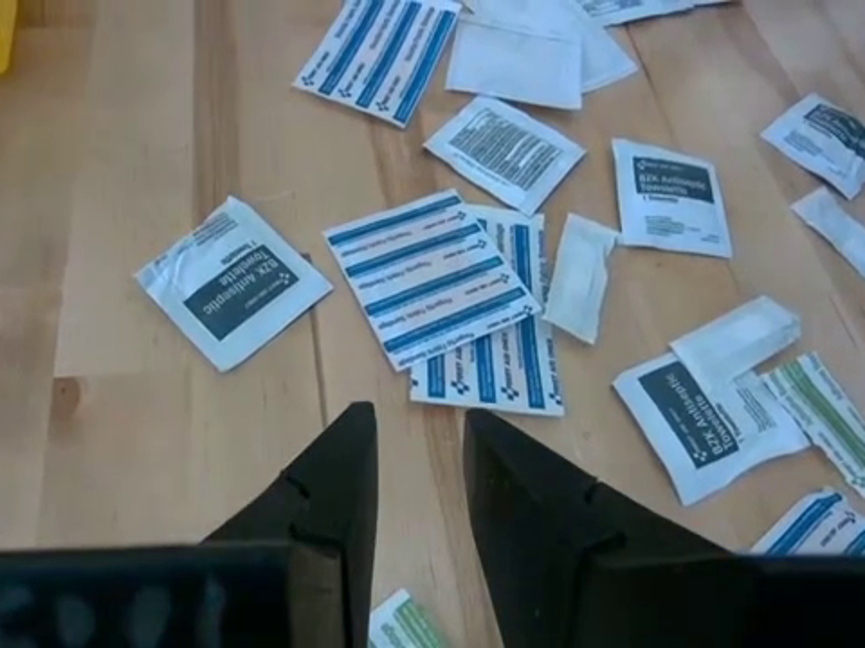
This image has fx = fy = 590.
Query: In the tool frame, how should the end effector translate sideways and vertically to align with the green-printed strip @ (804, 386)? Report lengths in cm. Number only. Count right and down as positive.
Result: (15.2, 3.9)
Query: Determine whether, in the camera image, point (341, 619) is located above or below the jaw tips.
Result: below
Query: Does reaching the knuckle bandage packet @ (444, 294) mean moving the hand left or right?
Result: right
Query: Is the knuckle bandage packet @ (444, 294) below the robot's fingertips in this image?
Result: no
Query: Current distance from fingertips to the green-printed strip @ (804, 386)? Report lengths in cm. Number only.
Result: 18.7
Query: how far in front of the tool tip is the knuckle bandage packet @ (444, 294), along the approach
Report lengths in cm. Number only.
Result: 11.2
